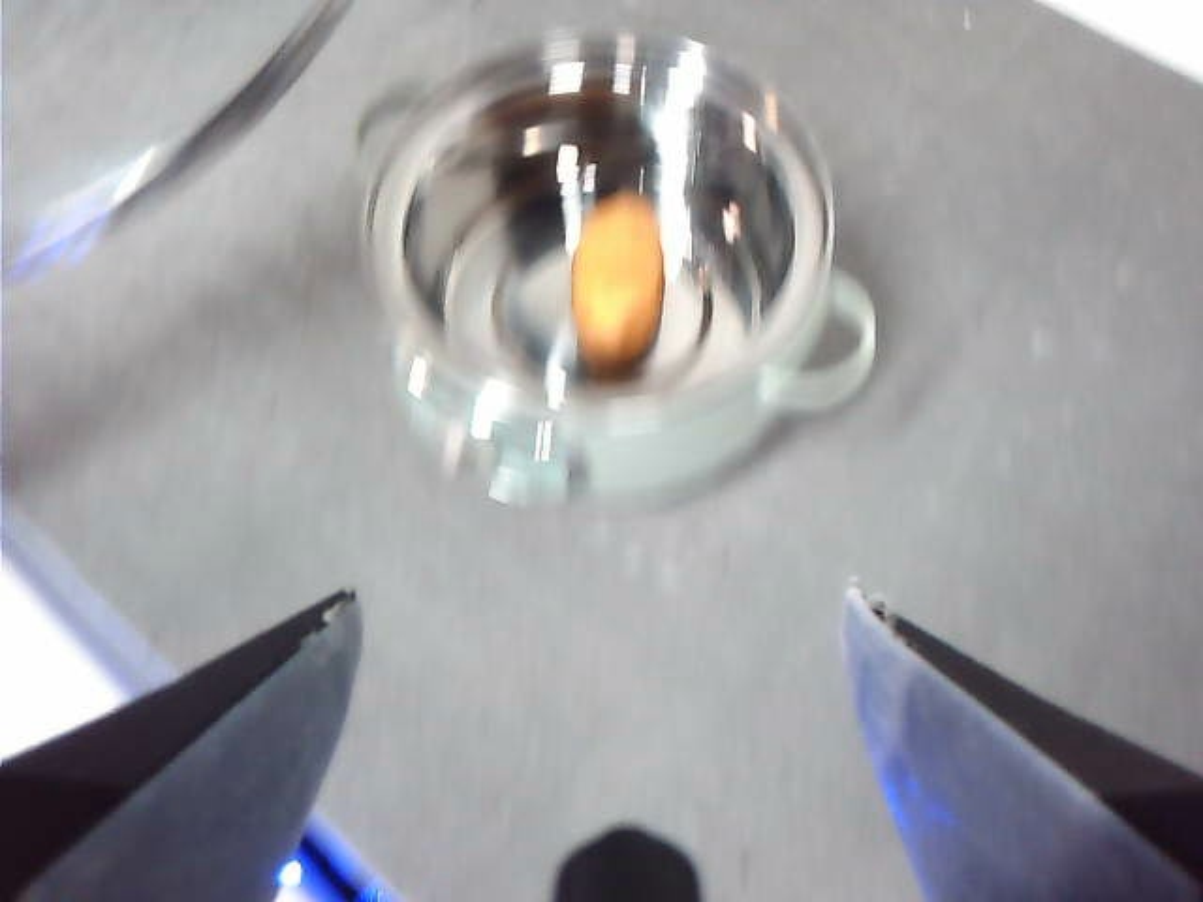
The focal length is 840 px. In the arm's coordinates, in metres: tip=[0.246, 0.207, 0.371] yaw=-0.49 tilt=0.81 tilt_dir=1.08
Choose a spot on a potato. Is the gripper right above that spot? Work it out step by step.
Potato: pixel (617, 284)
Spot straight below the gripper: (603, 775)
Offset right in the picture ≈ 0.003 m
Offset up in the picture ≈ 0.236 m
Picture right, in the arm's axes = (cos(yaw), sin(yaw)) = (cos(-0.49), sin(-0.49)) = (0.882, -0.471)
Picture up, in the arm's axes = (-sin(yaw), cos(yaw)) = (0.471, 0.882)
Move = offset right × picture right + offset up × picture up = 0.003 × (0.882, -0.471) + 0.236 × (0.471, 0.882) = (0.114, 0.207) m
New position = tip + move = (0.246, 0.207) + (0.114, 0.207) = (0.360, 0.414) m
Length of the move = √(0.114² + 0.207²) = 0.236 m
Lined up (within 0.02 m)? 0.236 ≥ 0.02, so no
